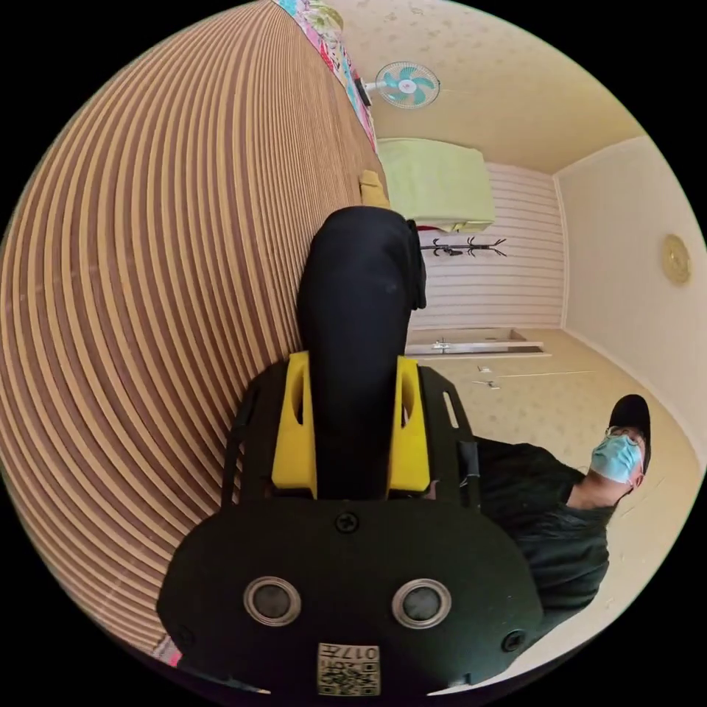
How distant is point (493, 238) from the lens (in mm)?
1736

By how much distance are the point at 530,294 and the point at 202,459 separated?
9.609ft

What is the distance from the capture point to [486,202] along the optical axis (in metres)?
1.382

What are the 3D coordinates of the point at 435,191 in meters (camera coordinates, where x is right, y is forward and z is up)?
(0.684, 1.388, 1.480)

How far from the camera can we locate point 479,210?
1430 mm

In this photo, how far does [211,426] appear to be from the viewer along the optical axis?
86 millimetres

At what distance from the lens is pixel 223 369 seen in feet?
0.319

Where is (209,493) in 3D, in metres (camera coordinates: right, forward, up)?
(-0.076, 0.078, -0.068)

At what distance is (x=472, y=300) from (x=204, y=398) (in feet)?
8.408

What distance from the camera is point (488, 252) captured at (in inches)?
71.72

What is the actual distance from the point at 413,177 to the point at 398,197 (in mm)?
245

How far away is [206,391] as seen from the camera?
85 mm

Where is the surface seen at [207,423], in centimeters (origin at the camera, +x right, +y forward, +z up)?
(-7.4, 8.4, -3.1)

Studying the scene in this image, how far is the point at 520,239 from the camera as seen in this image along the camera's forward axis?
1.648 meters

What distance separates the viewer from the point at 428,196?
1.414m
